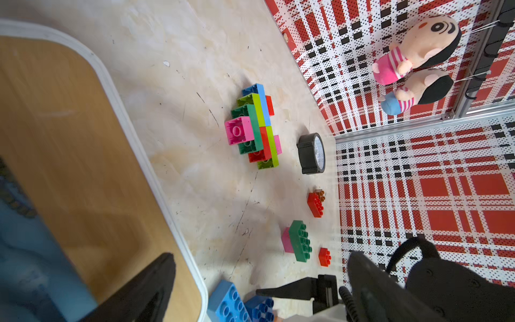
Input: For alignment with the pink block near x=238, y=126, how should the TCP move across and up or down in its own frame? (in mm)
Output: left 29 millimetres; up 13 millimetres
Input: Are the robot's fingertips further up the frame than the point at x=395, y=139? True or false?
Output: false
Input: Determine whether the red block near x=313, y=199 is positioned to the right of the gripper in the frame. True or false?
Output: true
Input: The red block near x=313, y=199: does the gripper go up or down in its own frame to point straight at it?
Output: down
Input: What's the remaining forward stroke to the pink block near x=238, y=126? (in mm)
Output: 179 millimetres
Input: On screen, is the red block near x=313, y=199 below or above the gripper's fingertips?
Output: above
